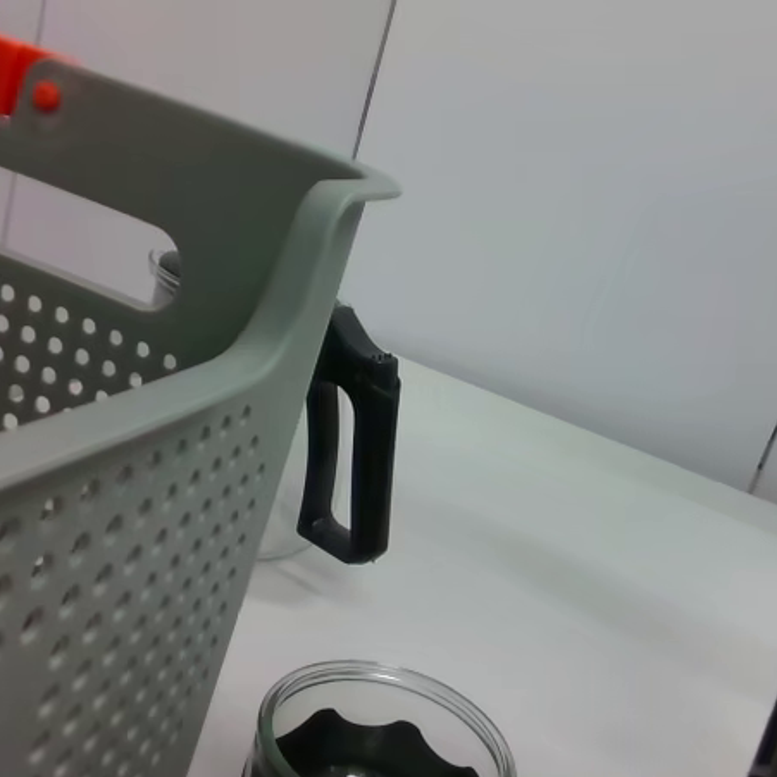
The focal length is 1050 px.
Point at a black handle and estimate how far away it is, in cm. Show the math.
Position in the image: (354, 366)
Edges: (340, 558), (359, 321)
Span in the image = √((359 - 340)² + (558 - 321)²) = 238 px
Physical span ≈ 10.4 cm
Distance = focal length · physical span / span in the image = 1050 · 10.4 / 238 = 45.9 cm
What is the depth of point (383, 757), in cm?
33.1
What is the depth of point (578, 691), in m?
0.45
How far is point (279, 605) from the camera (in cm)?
44.5
